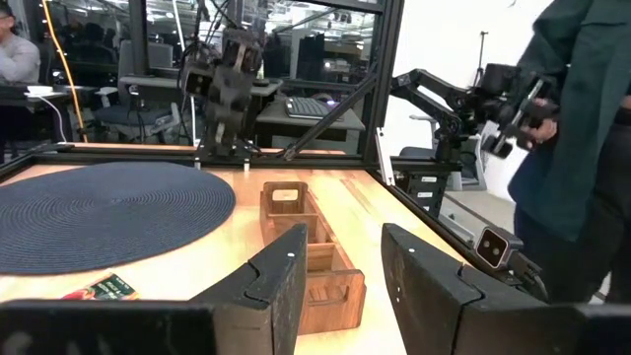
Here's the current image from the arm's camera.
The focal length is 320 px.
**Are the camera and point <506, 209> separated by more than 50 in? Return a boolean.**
true

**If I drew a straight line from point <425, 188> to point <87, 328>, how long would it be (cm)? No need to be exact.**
90 cm

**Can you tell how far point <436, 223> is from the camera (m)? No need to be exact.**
0.55 m

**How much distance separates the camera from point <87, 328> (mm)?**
36 mm

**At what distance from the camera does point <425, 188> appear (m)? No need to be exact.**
0.87 m

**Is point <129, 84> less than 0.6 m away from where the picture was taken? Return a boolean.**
false

